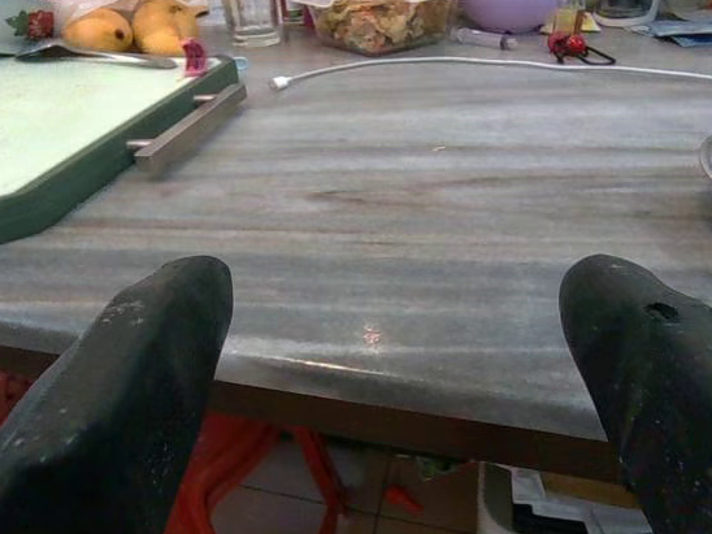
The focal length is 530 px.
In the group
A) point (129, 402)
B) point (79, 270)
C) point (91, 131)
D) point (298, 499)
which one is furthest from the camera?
point (298, 499)

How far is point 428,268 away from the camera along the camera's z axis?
8.59 inches

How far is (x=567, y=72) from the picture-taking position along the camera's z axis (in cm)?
44.1

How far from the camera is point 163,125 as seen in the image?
34.9 centimetres

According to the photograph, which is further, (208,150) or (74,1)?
(74,1)

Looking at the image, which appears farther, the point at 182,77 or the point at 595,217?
the point at 182,77

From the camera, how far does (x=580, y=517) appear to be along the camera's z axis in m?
0.599

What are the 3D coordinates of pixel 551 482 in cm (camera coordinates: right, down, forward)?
(23.2, 25.5, 62.3)

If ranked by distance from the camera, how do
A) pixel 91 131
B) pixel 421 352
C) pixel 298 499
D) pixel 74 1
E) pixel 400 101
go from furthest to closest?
1. pixel 298 499
2. pixel 74 1
3. pixel 400 101
4. pixel 91 131
5. pixel 421 352

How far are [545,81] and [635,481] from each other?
40.7cm

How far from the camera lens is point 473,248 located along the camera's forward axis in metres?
0.228

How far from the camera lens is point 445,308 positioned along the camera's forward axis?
0.646 ft

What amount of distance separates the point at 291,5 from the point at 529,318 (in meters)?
0.528

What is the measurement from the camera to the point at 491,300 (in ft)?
0.654

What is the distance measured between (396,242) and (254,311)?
2.84 inches

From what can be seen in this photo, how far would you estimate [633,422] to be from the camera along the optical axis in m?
0.078

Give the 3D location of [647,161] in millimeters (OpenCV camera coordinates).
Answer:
(164, -59, 290)

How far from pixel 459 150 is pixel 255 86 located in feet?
0.710

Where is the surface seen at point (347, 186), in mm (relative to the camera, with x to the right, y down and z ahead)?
(-4, -43, 284)

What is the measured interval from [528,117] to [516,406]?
9.78 inches

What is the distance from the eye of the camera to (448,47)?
1.724 feet

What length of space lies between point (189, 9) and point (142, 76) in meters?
0.152

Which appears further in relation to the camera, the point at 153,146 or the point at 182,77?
the point at 182,77
